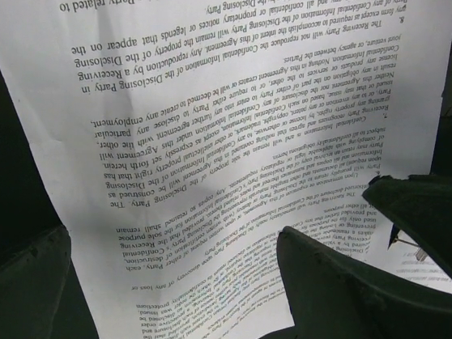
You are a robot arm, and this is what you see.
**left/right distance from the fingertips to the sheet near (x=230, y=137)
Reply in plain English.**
Best guess: 27 millimetres right.

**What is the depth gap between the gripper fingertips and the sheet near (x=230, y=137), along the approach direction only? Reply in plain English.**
41 millimetres ahead.

